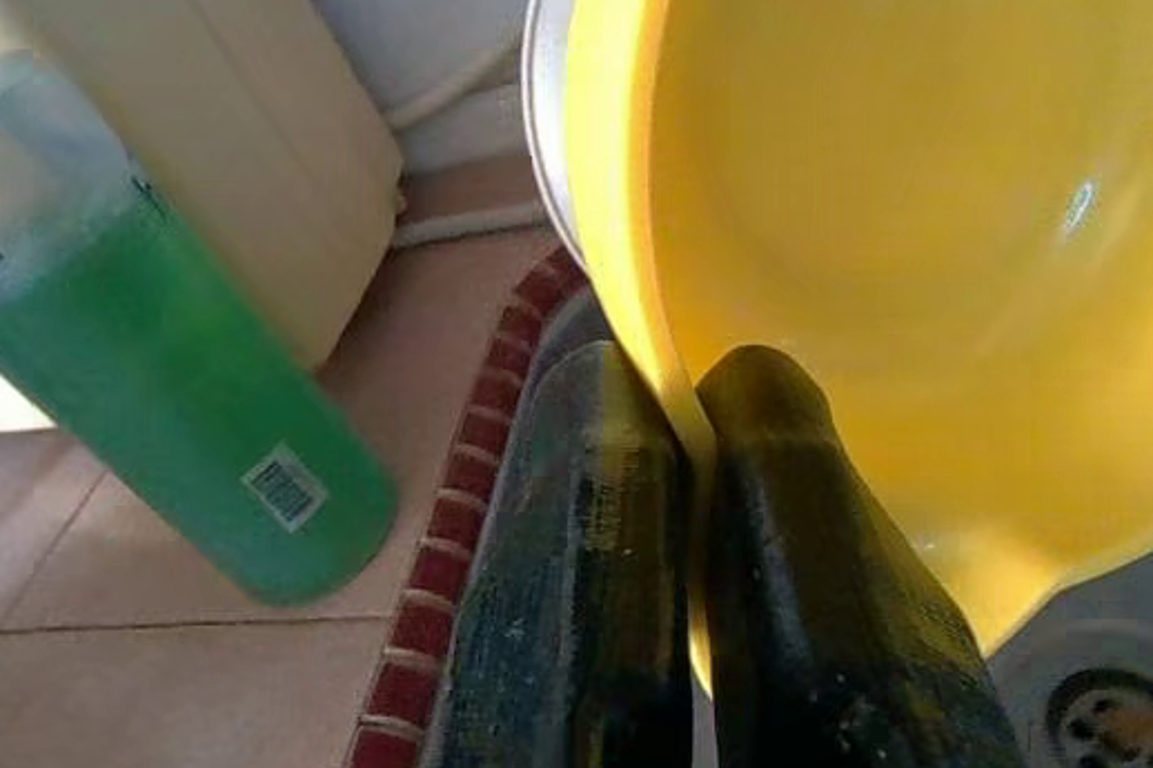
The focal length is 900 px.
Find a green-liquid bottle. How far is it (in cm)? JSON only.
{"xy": [136, 357], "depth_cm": 22.7}
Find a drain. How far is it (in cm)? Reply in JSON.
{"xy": [1116, 737], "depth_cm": 32.4}
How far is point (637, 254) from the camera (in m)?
0.072
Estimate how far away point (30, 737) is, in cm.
29.2
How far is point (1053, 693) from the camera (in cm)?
33.9
